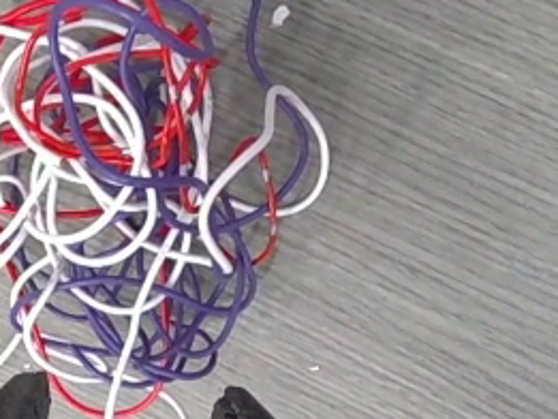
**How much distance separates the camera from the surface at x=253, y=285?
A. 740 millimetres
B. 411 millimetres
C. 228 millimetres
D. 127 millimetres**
C

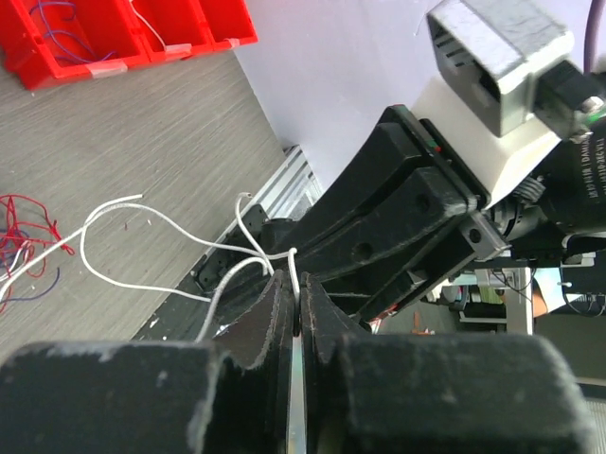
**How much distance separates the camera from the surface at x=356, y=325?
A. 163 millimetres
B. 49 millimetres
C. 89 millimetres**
C

